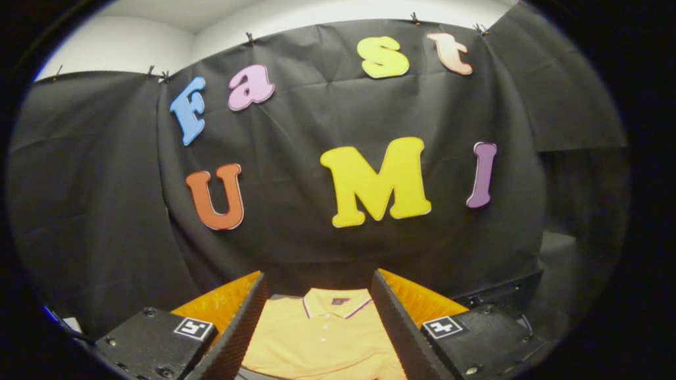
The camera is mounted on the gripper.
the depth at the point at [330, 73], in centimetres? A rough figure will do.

70 centimetres

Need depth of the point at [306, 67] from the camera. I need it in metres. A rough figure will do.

0.71 metres

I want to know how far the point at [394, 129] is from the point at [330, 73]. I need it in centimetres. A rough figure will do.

35 centimetres

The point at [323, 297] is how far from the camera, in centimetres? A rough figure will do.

47 centimetres

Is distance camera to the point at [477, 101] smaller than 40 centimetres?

No

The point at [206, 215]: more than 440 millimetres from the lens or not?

Yes

